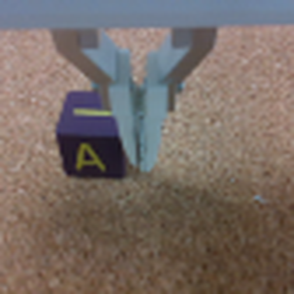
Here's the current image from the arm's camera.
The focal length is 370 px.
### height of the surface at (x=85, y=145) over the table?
The surface at (x=85, y=145) is 1.1in above the table.

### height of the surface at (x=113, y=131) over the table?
The surface at (x=113, y=131) is 1.4in above the table.

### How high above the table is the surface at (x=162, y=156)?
The surface at (x=162, y=156) is 0.0in above the table.

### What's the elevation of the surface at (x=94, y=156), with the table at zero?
The surface at (x=94, y=156) is 0.7in above the table.

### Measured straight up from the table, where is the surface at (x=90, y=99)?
Relative to the table, the height of the surface at (x=90, y=99) is 1.4in.

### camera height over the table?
The camera is 6.6in above the table.

